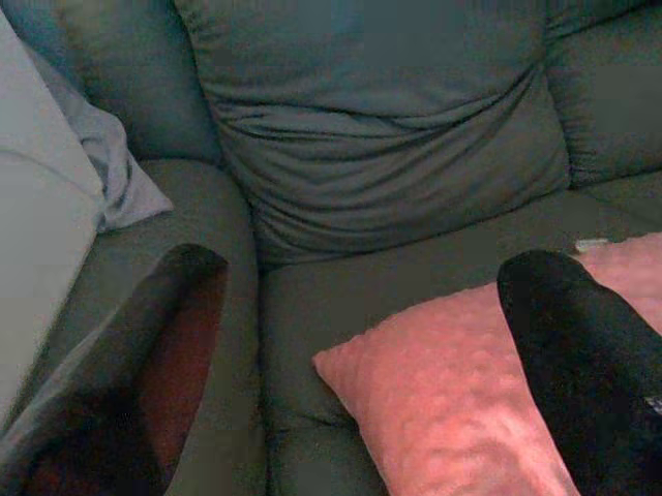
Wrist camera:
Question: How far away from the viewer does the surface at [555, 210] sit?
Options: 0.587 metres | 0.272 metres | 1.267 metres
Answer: 0.587 metres

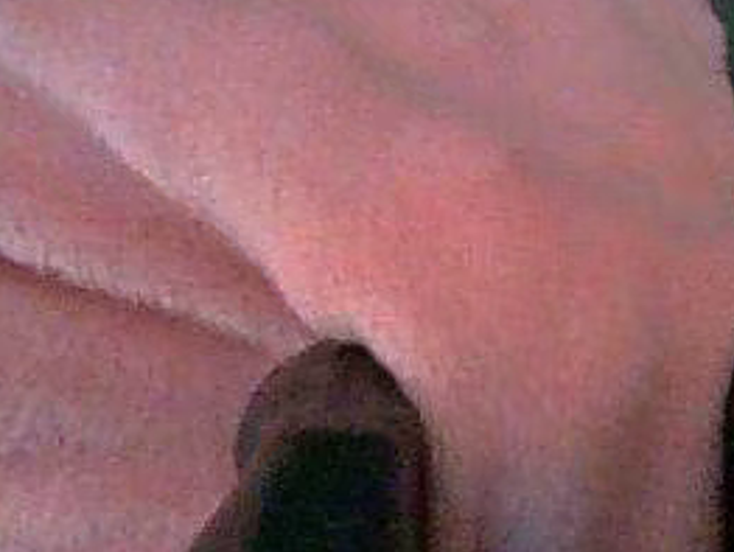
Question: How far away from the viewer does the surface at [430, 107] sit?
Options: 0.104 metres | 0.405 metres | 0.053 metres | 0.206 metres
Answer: 0.104 metres

